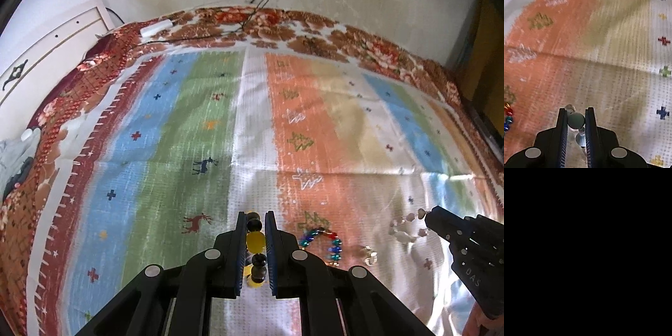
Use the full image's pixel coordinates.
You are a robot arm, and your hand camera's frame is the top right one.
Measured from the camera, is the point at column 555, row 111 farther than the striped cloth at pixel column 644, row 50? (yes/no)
no

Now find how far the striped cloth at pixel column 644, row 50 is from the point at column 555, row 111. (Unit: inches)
5.6

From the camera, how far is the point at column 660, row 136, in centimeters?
19.9

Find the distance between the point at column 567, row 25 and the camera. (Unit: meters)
0.285

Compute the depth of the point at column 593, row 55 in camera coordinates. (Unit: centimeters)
25.5

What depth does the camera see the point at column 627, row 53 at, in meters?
0.255

